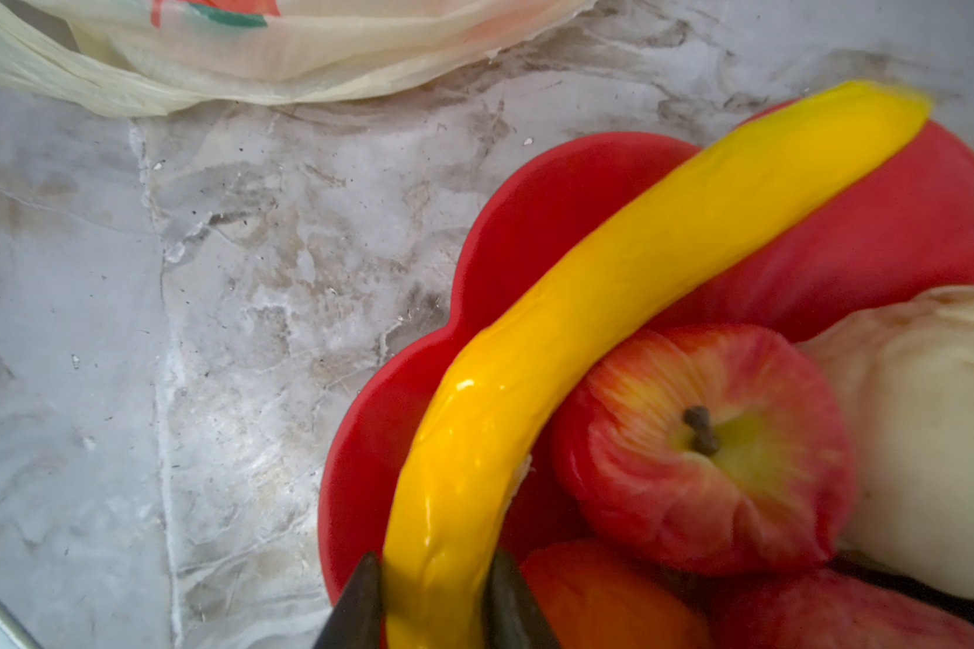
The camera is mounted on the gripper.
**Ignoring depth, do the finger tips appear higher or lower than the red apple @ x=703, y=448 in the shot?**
In the shot, the finger tips appear lower than the red apple @ x=703, y=448.

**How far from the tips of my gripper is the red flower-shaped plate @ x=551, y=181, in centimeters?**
Approximately 10.3 centimeters.

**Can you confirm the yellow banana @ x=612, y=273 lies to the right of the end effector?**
Yes

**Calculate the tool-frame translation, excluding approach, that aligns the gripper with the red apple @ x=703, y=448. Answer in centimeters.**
Go 6.1 centimeters to the right and 2.8 centimeters up.

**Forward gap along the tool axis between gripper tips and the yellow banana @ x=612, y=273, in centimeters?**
2.1 centimeters more.

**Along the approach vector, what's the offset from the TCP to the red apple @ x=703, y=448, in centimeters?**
Roughly 1.0 centimeters.

